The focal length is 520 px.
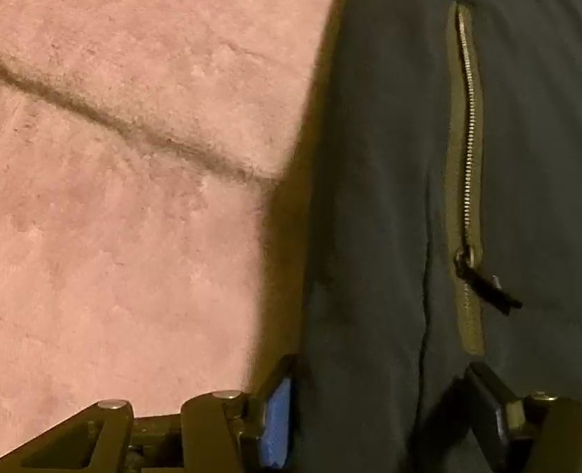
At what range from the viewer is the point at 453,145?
0.20 m

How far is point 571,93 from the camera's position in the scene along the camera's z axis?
0.25 metres

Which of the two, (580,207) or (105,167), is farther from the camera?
(580,207)

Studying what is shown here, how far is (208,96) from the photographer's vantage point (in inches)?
6.59

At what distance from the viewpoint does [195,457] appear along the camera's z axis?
0.258 ft

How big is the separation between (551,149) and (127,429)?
0.22 metres

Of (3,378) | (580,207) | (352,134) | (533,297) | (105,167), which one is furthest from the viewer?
(580,207)

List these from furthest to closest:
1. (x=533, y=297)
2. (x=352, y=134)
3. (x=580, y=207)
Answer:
(x=580, y=207)
(x=533, y=297)
(x=352, y=134)

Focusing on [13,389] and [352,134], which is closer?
[13,389]

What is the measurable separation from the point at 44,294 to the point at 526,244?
7.10 inches

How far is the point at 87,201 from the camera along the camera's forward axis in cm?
14.1

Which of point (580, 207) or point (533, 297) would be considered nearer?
point (533, 297)

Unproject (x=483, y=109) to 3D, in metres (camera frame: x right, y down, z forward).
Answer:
(0.083, -0.057, 0.211)

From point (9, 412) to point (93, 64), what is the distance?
10.6 centimetres

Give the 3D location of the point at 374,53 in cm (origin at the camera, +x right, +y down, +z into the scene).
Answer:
(3.0, -6.9, 18.4)

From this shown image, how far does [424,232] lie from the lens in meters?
0.17

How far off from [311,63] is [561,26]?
18.7cm

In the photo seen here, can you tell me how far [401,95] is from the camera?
181mm

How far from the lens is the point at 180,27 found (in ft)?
0.56

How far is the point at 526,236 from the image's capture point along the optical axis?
0.20 m

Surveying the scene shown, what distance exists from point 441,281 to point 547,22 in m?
0.20

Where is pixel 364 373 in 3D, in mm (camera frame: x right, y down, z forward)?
(19, 36, 131)
